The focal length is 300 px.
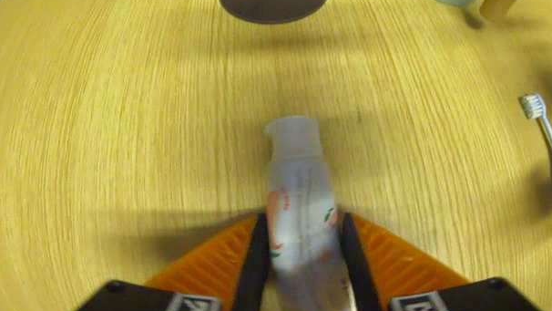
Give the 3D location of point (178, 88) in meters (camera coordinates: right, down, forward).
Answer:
(-0.071, -0.052, 0.196)

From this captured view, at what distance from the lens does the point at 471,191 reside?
0.167 metres

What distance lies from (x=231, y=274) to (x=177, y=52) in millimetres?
183

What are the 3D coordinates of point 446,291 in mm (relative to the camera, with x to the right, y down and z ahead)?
(50, 51, 70)

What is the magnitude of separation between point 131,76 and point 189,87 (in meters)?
0.055

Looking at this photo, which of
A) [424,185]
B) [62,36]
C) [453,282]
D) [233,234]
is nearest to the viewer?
[453,282]

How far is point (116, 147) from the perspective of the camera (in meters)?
0.188

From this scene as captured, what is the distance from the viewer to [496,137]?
0.174 meters

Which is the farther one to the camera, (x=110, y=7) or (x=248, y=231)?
(x=110, y=7)

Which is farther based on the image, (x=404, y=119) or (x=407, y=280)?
(x=404, y=119)

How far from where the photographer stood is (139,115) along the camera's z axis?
0.193 meters

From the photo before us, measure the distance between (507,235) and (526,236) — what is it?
23 mm

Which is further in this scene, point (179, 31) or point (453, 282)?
point (179, 31)

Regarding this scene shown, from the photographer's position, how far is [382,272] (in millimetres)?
93

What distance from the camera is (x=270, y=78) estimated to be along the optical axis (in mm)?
193

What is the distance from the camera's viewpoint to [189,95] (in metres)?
0.194

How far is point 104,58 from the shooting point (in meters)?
0.208

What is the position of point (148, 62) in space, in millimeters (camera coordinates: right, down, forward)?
(-103, -78, 203)

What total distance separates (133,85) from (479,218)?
27.5 centimetres

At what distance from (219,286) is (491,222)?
18.2 cm

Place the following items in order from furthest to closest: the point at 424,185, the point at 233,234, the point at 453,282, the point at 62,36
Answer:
the point at 62,36 > the point at 424,185 > the point at 233,234 > the point at 453,282

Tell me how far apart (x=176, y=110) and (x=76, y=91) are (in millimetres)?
107

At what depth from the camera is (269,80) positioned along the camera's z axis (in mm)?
193
